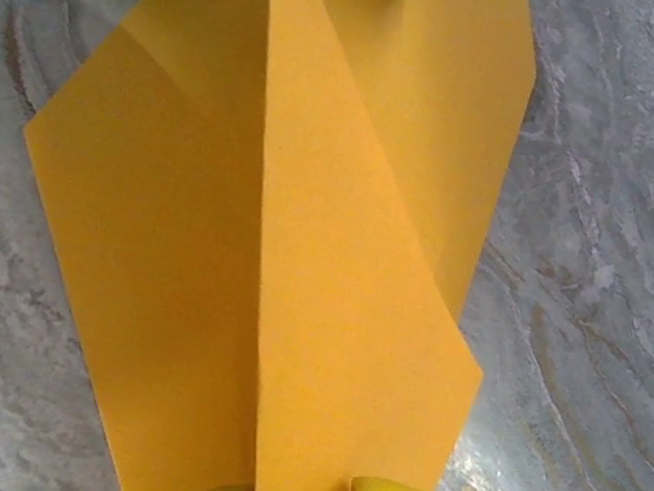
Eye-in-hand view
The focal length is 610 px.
Comparing the surface at [564, 148] and the surface at [473, 212], the more distant object is the surface at [564, 148].
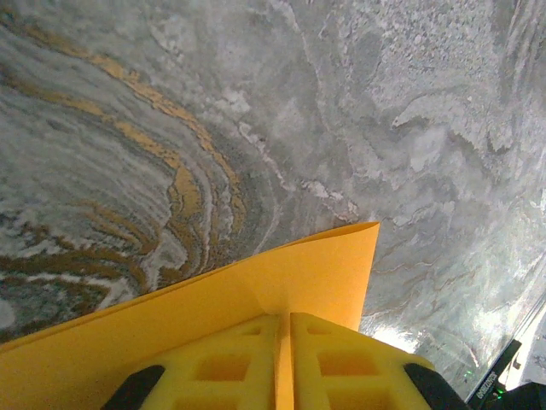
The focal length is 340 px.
Comparing the surface at [240, 117] and the surface at [519, 37], the more distant object is the surface at [519, 37].
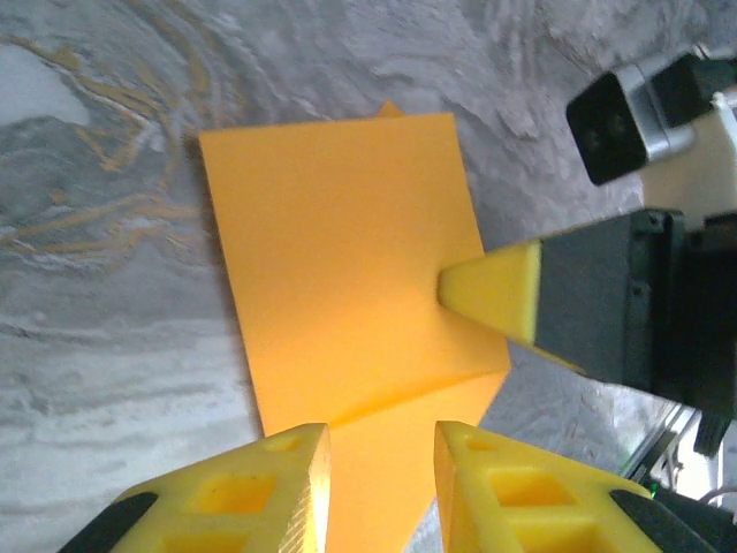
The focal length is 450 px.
Comparing the surface at [498, 234] and the surface at [555, 333], the more distant object is the surface at [498, 234].
